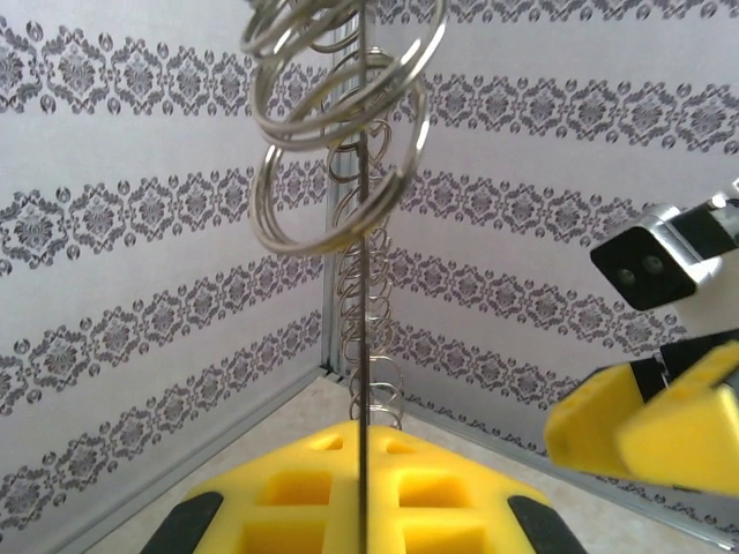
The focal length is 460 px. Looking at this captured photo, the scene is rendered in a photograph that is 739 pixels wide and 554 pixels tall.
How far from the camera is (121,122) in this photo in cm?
45.1

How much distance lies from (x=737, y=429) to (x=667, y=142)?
0.503 meters

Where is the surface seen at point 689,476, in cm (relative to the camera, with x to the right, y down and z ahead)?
(10.7, 6.4, 14.7)

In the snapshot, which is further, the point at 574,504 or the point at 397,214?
the point at 397,214

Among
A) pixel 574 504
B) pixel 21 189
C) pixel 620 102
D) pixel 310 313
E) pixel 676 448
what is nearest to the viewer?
pixel 676 448

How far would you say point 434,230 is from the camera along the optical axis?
72.0cm

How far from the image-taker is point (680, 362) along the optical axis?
21.2cm

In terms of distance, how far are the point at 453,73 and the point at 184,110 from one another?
0.366 m

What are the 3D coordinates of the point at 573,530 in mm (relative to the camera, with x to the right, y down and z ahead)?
(258, 304, 547)

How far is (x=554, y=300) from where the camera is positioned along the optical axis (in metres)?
0.651

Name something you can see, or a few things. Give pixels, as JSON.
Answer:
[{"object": "hoop", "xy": [382, 357]}]

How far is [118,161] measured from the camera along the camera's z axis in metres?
0.458

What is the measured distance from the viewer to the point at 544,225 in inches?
24.79

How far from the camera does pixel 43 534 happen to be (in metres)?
0.482

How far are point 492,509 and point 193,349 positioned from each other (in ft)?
1.964

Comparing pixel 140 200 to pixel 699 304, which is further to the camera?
pixel 140 200

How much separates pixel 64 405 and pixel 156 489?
170 millimetres

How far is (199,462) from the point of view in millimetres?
611
